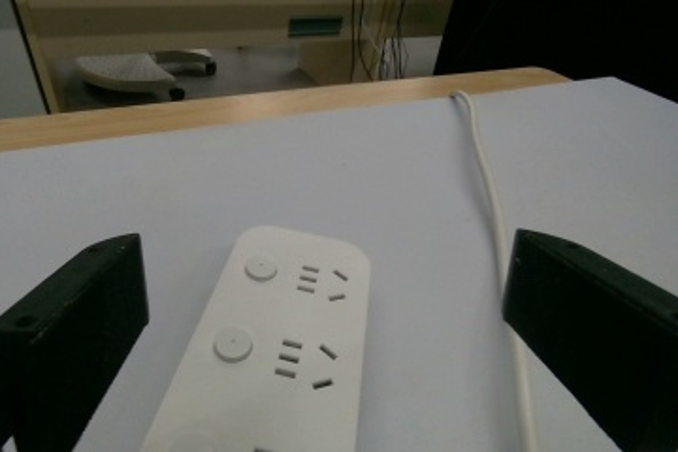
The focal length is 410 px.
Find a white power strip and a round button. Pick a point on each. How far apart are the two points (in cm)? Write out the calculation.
White power strip: at (264, 390), depth ≈ 14.5 cm
Round button: at (234, 341), depth ≈ 15.7 cm
Difference across the image ≈ 1.9 cm
Depth difference = 15.7 - 14.5 = 1.2 cm
Straight-line distance = sqrt(difference across the image^2 + depth difference^2) = sqrt(1.9^2 + 1.2^2) = 2.2 cm
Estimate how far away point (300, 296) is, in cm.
17.9
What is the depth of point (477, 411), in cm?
17.7
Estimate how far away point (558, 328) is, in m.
0.08
